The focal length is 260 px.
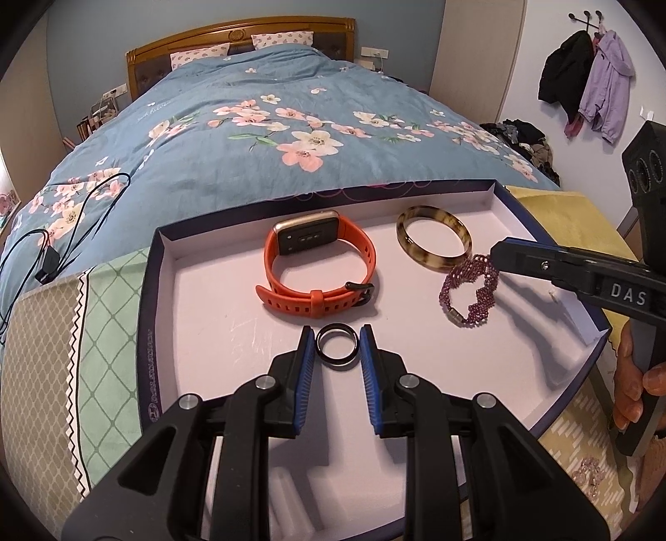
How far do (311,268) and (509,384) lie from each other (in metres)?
0.148

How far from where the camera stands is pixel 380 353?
98 millimetres

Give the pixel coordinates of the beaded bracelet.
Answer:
(469, 289)

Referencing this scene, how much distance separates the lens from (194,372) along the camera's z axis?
0.113m

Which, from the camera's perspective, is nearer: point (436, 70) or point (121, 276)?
point (121, 276)

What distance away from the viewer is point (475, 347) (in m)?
0.134

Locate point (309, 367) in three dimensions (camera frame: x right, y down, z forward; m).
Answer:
(-0.011, 0.041, 0.099)

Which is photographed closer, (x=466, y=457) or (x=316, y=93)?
(x=466, y=457)

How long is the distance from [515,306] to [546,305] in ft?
0.135

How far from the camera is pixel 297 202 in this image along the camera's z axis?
164mm

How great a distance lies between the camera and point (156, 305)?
0.116m

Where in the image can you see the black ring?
(336, 346)

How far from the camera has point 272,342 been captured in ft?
0.424

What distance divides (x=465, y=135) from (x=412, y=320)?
0.747 meters

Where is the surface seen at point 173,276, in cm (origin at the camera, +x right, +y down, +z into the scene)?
(-10.9, 0.6, 14.7)

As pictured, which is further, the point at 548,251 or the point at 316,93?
the point at 316,93

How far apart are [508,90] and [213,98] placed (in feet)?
6.253

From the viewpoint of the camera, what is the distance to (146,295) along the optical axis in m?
0.109

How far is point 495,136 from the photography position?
1.247 metres
